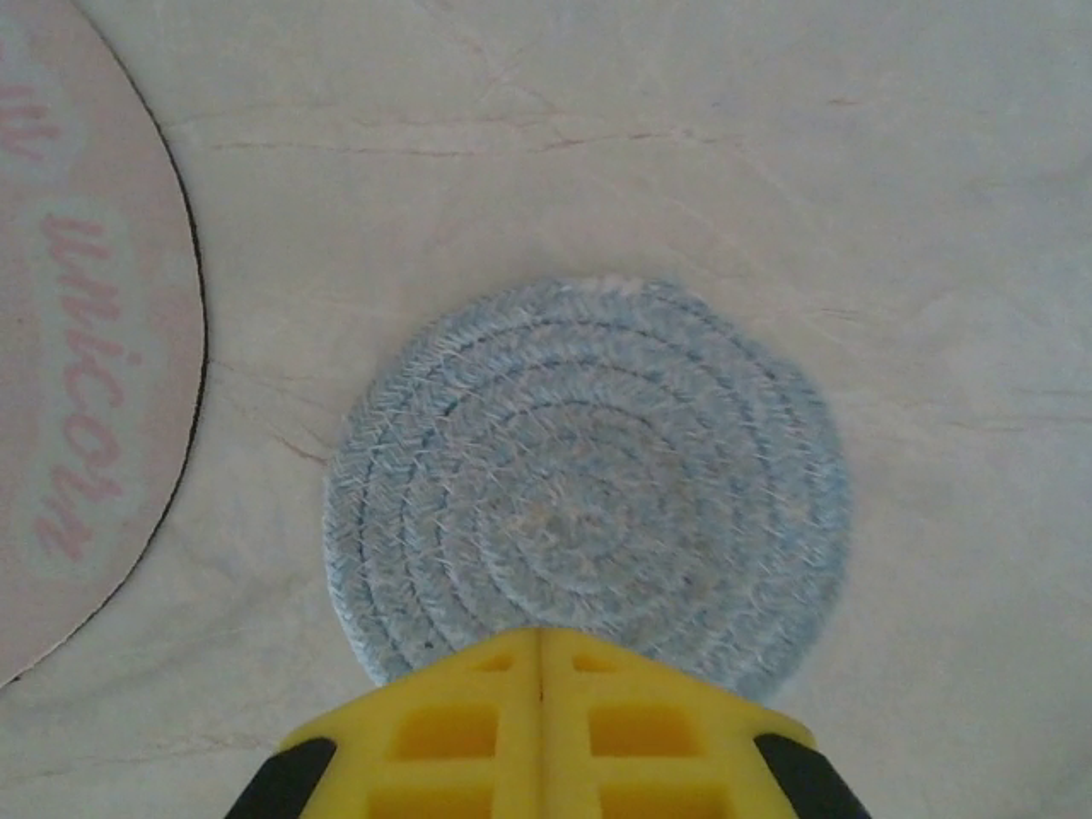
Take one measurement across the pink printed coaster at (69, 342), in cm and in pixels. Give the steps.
Actual size ≈ 11.5 cm
Edges: (103, 40), (103, 604)
Size in the image = 604 - 40 = 564 px
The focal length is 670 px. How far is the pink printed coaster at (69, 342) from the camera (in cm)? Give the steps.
Distance = focal length × actual size / size in the image = 670 × 11.5 / 564 = 13.7 cm
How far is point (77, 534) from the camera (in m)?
0.137
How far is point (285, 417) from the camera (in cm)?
13.9
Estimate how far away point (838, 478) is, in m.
0.144
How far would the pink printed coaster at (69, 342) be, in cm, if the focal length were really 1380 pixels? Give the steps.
Distance = focal length × actual size / size in the image = 1380 × 11.5 / 564 = 28.1 cm
